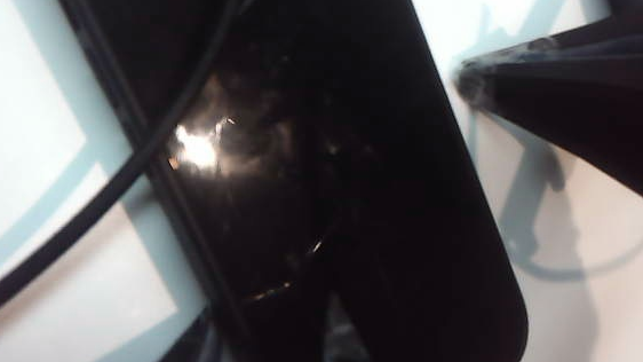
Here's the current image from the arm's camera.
Operator: Please find the distance between the black phone at [312, 179] and the gripper's fingertips. Give it in meters. Just the number.
Robot: 0.03
